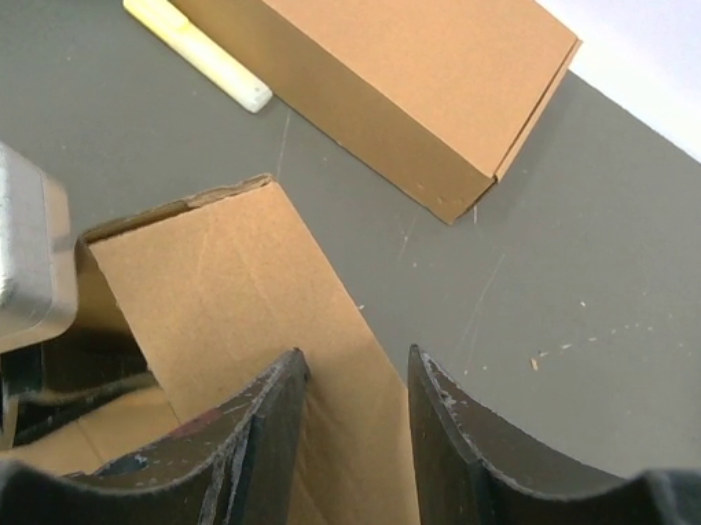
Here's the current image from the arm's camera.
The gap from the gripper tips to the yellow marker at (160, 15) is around 32.8 cm.
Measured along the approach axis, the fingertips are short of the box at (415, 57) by 27.6 cm.
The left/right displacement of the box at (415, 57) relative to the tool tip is 3.9 cm right.
